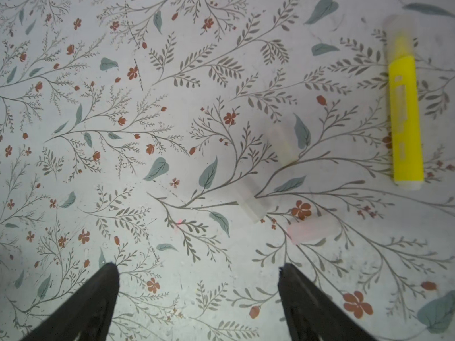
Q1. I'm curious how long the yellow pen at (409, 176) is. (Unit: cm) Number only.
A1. 14.2

